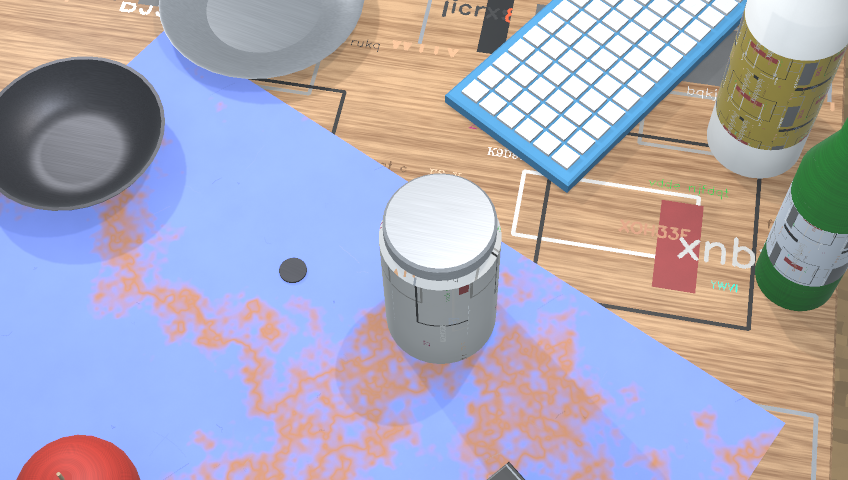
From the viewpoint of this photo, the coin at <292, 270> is 953 millimeters away.
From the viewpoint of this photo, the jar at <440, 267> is 793 millimeters away.
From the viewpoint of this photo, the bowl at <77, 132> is 1017 millimeters away.
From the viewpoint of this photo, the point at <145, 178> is 999 millimeters away.
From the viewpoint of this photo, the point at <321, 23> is 1066 millimeters away.
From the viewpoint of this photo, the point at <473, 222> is 809 millimeters away.
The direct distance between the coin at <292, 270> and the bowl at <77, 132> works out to 222 millimeters.
